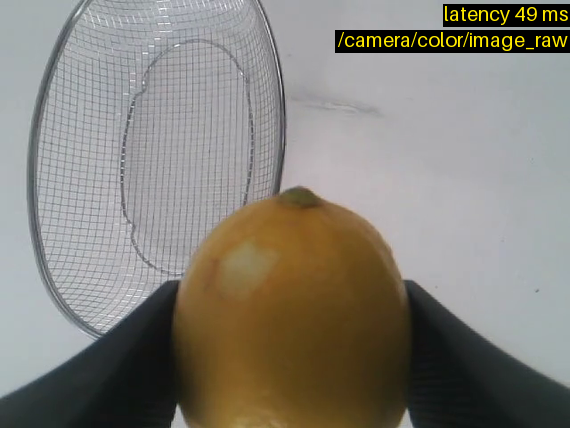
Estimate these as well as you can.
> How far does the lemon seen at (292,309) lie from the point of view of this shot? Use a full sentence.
The camera sees the lemon seen at (292,309) at a depth of 8.4 cm.
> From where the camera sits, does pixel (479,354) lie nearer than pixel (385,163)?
yes
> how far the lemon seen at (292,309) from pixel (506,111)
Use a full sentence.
Taking depth into account, the lemon seen at (292,309) and pixel (506,111) are 30.6 cm apart.
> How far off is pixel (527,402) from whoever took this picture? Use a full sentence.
Looking through the camera, pixel (527,402) is about 6.5 cm away.
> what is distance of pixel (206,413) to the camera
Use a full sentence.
Seen from the camera, pixel (206,413) lies at a depth of 8.8 cm.
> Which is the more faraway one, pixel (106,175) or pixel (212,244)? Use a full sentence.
From the camera's viewpoint, the farther of pixel (106,175) and pixel (212,244) is pixel (106,175).
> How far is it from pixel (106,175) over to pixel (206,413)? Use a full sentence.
distance from pixel (106,175) to pixel (206,413) is roughly 36.8 cm
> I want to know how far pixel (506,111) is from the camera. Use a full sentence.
The depth of pixel (506,111) is 32.9 cm.
